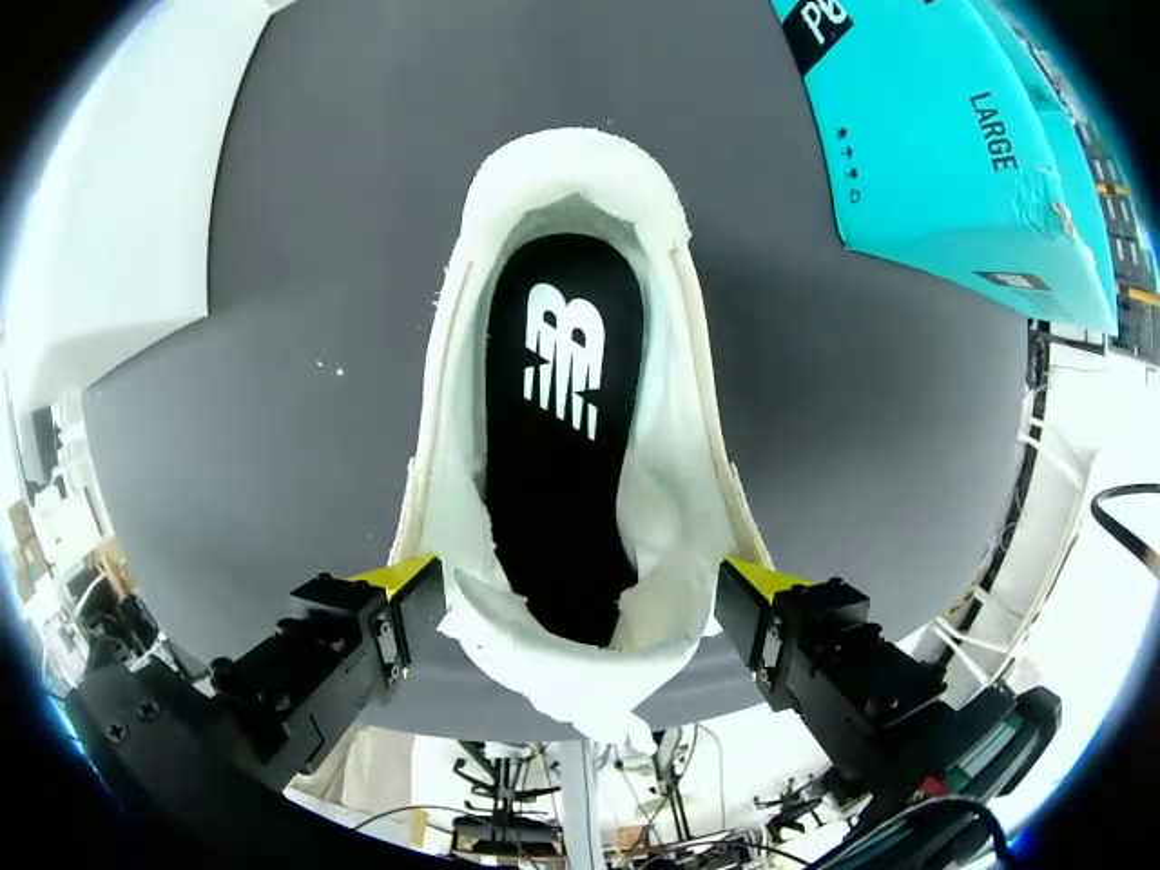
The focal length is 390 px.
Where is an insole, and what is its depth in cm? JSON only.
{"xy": [566, 318], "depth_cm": 13.6}
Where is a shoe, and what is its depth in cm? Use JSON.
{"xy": [573, 497], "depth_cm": 16.0}
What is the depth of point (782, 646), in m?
0.066
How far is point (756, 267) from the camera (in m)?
0.177
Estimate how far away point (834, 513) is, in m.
0.221
